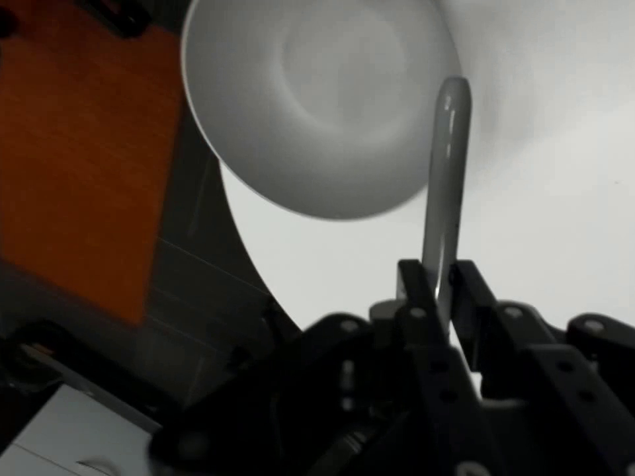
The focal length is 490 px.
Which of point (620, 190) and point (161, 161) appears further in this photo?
point (161, 161)

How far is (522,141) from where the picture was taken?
0.333 m

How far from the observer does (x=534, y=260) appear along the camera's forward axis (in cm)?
38.4

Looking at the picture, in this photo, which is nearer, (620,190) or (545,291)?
(620,190)

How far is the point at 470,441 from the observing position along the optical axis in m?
0.074

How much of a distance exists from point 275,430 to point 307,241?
13.94 inches

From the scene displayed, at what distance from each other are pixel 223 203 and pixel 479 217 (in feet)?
3.560

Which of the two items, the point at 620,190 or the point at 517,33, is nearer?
the point at 517,33

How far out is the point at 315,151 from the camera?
0.363 metres

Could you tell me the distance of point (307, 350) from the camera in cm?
11.0

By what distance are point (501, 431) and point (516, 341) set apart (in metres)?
0.029

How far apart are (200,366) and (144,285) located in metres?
0.441

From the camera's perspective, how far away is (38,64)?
1276 mm

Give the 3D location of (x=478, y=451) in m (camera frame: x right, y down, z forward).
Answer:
(0.024, 0.032, 0.072)

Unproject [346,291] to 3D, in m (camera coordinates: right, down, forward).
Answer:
(0.029, 0.052, 0.466)

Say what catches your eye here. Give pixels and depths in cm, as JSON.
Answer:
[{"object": "marker", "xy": [445, 192], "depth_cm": 15.3}]

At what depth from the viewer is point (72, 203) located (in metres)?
1.577

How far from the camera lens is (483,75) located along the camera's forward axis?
0.316 metres
